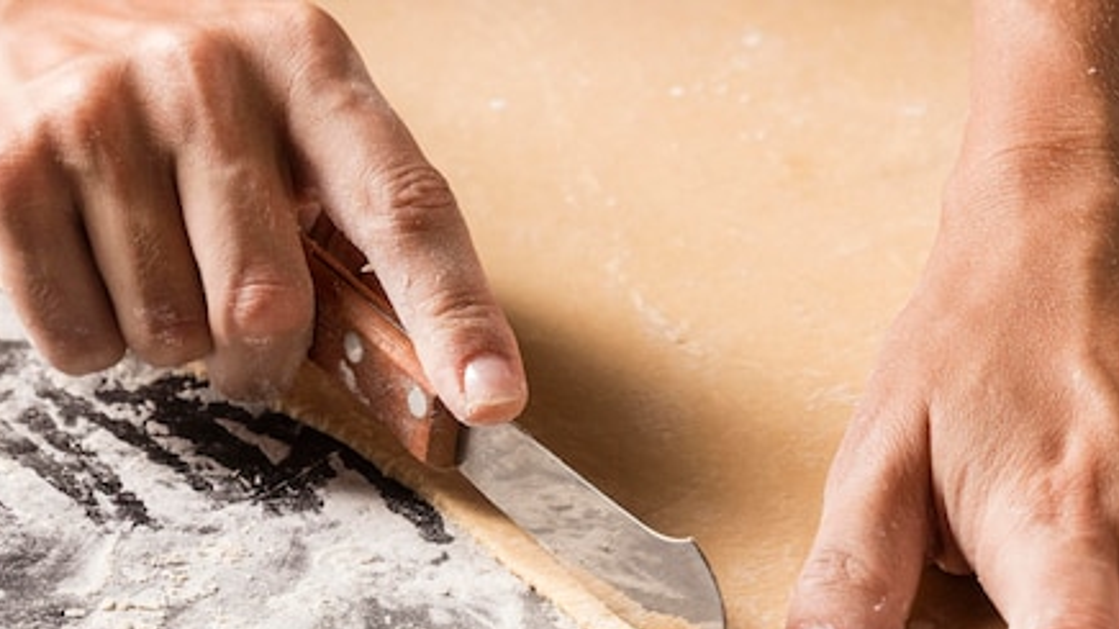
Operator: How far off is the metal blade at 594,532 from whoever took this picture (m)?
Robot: Somewhere near 0.500 m.
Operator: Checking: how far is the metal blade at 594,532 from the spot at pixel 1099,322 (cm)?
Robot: Best guess: 9.3 cm.
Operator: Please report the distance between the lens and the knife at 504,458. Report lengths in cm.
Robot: About 50.8 cm from the camera.
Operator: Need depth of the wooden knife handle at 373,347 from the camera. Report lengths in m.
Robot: 0.519 m.
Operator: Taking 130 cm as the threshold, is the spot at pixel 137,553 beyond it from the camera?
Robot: no
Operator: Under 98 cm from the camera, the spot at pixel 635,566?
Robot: yes
